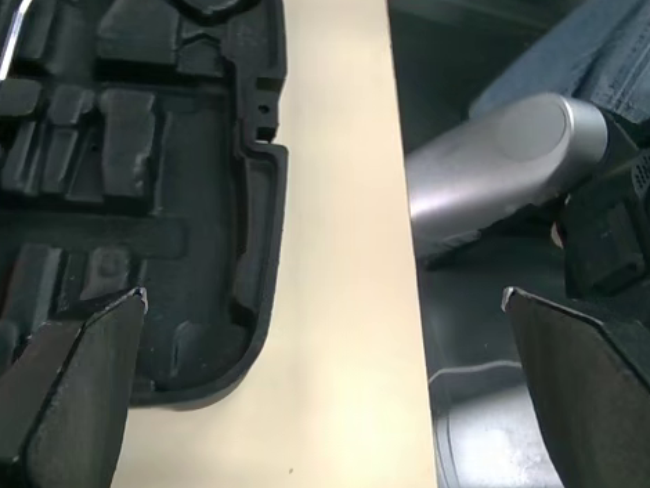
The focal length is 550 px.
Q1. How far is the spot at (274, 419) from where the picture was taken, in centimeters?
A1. 19.1 cm

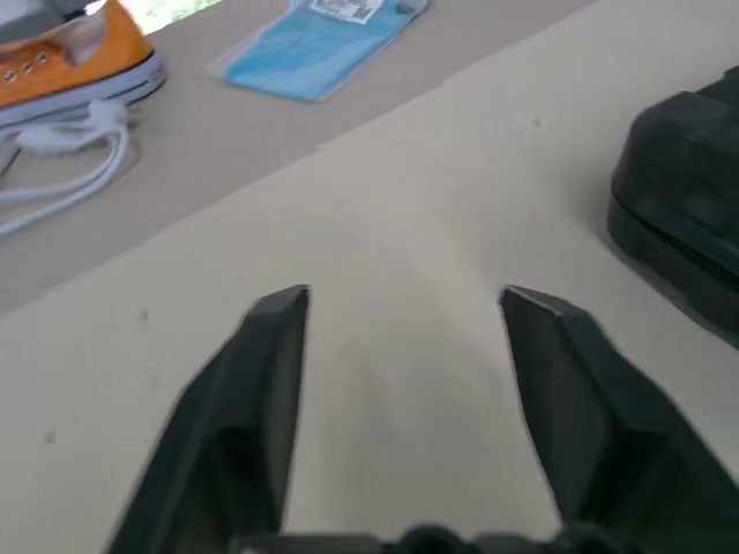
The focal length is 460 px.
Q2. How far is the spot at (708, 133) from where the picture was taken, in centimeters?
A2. 16.5 cm

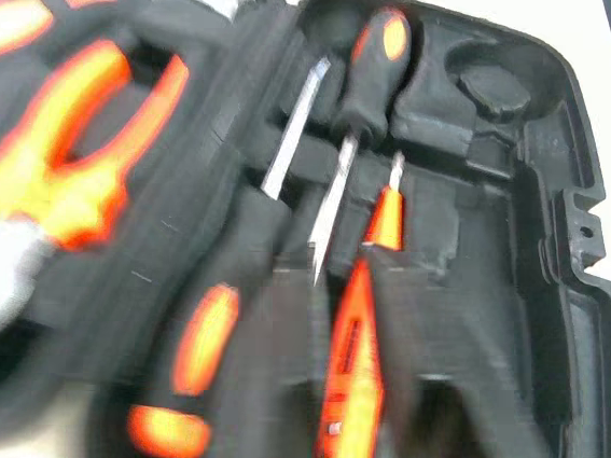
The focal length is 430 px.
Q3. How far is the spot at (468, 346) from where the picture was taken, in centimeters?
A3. 6.3 cm

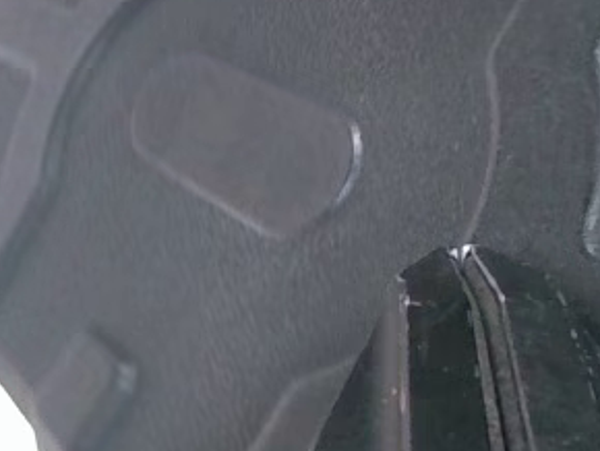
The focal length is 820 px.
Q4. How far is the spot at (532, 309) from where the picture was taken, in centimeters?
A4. 8.0 cm

